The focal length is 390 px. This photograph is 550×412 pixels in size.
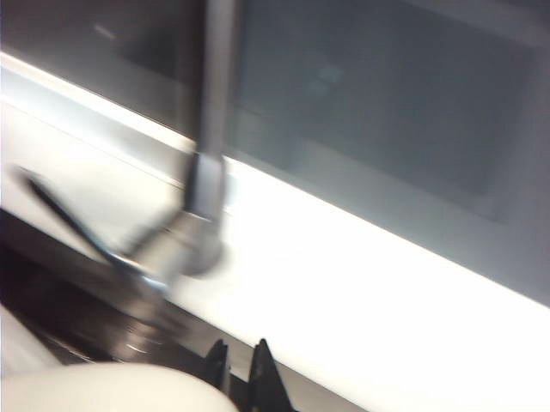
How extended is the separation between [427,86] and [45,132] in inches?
14.84

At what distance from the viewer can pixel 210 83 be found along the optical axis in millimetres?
192

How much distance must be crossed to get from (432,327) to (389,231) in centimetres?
9.2

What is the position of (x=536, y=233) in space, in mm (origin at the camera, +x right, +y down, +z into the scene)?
(169, 19, 259)

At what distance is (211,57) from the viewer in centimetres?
18.0

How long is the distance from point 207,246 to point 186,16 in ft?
0.502

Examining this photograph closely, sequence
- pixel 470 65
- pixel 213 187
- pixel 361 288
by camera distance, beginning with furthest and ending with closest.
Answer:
pixel 361 288 > pixel 213 187 > pixel 470 65

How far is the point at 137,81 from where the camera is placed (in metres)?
0.327

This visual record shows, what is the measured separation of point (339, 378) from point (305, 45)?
237mm

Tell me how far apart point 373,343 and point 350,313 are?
0.096 ft

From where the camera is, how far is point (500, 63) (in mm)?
197

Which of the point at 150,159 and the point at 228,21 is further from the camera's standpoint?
the point at 150,159

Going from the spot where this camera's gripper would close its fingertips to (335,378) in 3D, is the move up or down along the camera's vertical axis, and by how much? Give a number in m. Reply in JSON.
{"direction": "down", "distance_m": 0.094}

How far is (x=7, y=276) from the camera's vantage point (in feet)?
1.016

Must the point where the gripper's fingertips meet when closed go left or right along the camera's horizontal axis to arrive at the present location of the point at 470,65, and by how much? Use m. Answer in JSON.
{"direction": "right", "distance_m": 0.108}

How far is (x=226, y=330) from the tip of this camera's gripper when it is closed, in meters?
0.223

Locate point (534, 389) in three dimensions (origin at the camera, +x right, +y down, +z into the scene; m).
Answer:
(0.205, 0.148, 0.313)

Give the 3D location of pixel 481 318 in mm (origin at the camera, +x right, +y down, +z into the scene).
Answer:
(164, 92, 319)

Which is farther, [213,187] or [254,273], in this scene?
[254,273]

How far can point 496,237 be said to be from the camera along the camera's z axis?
0.902 ft

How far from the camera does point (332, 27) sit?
222 millimetres

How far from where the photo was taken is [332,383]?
0.966 ft

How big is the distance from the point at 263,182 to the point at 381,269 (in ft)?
0.411

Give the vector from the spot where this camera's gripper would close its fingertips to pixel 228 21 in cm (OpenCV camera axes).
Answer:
(-1.3, -11.6, 7.3)

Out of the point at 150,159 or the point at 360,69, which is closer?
the point at 360,69

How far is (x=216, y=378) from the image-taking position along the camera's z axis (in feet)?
0.267

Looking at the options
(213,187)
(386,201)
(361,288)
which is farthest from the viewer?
(361,288)
